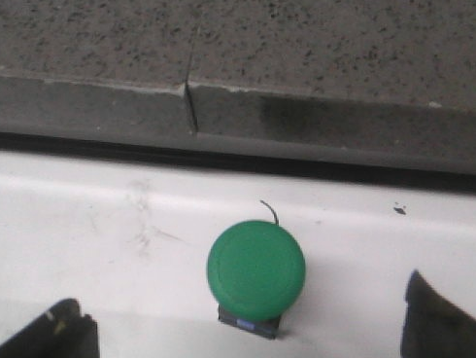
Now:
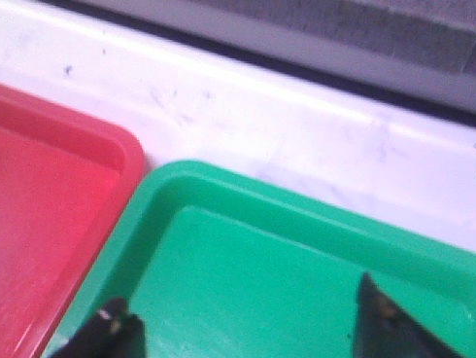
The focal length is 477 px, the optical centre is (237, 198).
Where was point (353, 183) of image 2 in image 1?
[106, 300]
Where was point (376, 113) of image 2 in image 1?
[130, 182]
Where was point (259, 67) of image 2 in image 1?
out of view
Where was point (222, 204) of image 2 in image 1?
out of view
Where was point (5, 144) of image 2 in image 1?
out of view
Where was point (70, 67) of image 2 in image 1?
out of view
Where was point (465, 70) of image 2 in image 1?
[200, 129]
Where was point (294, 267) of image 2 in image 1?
out of view
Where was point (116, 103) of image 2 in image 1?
out of view
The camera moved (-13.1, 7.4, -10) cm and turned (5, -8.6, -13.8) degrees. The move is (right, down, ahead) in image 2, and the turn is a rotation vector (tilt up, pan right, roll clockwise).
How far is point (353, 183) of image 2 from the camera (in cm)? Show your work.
Same point in image 1: (106, 300)
Lens distortion: small
Corrected for the turn = (106, 300) rotated by (-5, 8.6, 13.8) degrees = (153, 314)
Parallax in x = 153 - 353 = -200 px
Pixels from centre = 153 - 237 = -84 px
Depth = (focal length * move right - pixels from centre * move ahead) / parallax = (477 * (-13.1) - (-84) * (-10)) / (-200) = (-6248.7 - 840) / (-200) = -7088.7 / (-200) = 35.4 cm
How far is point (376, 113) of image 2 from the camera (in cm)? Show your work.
Same point in image 1: (130, 182)
Lens distortion: small
Corrected for the turn = (130, 182) rotated by (-5, 8.6, 13.8) degrees = (204, 207)
Parallax in x = 204 - 376 = -172 px
Pixels from centre = 204 - 237 = -33 px
Depth = (focal length * move right - pixels from centre * move ahead) / parallax = (477 * (-13.1) - (-33) * (-10)) / (-172) = (-6248.7 - 330) / (-172) = -6578.7 / (-172) = 38.2 cm
